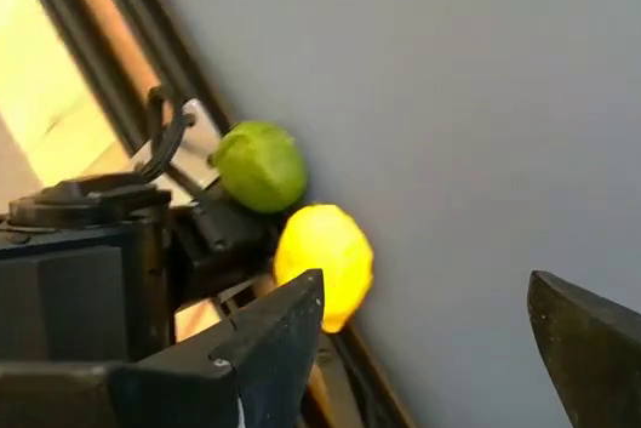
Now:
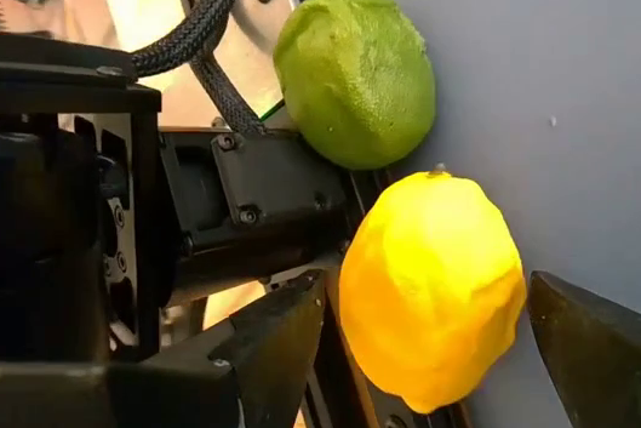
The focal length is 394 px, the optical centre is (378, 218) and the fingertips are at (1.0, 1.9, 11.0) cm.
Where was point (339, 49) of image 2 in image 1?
[254, 154]
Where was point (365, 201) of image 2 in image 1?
[275, 230]
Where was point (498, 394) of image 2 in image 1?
[383, 313]
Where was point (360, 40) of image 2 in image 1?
[264, 148]
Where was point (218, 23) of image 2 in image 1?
[176, 145]
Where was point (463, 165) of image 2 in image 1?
[327, 200]
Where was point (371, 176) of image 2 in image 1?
[274, 217]
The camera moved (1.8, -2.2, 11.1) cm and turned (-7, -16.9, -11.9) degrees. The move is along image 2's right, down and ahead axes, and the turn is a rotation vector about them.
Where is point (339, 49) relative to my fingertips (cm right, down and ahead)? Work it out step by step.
Match in image 1: (254, 154)
Lens distortion: small
With the camera's turn undone = (254, 154) rotated by (7, 16.9, 11.9) degrees = (392, 95)
Disparity in x = 392 − 339 = 53 px
Pixels from centre = 392 − 378 = 14 px
Depth = (focal length × move right − pixels from centre × move ahead) ÷ disparity = (394 × 1.8 − 14 × 11.1) ÷ 53 = (709.2 − 155.4) ÷ 53 = 553.8 ÷ 53 = 10.4 cm
Right of the camera = (x − centre x) × depth ÷ focal length = (339 − 378) × 10.4 ÷ 394 = -1.0 cm
Down from the camera = (y − centre y) × depth ÷ focal length = (49 − 218) × 10.4 ÷ 394 = -4.5 cm
From the fingertips = (right, down, depth) − fingertips = (-1.0, -4.5, 10.4) − (1.0, 1.9, 11.0) = (-2.0, -6.4, -0.6) cm
Is that point where the fingertips would close? no
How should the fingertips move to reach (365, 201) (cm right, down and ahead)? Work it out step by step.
Match in image 1: (275, 230)
Lens distortion: small
With the camera's turn undone = (275, 230) rotated by (7, 16.9, 11.9) degrees = (397, 173)
Disparity in x = 397 − 365 = 32 px
Pixels from centre = 397 − 378 = 19 px
Depth = (focal length × move right − pixels from centre × move ahead) ÷ disparity = (394 × 1.8 − 19 × 11.1) ÷ 32 = (709.2 − 210.9) ÷ 32 = 498.3 ÷ 32 = 15.6 cm
Right of the camera = (x − centre x) × depth ÷ focal length = (365 − 378) × 15.6 ÷ 394 = -0.5 cm
Down from the camera = (y − centre y) × depth ÷ focal length = (201 − 218) × 15.6 ÷ 394 = -0.7 cm
From the fingertips = (right, down, depth) − fingertips = (-0.5, -0.7, 15.6) − (1.0, 1.9, 11.0) = (-1.5, -2.6, 4.6) cm
Is that point where the fingertips would close? no
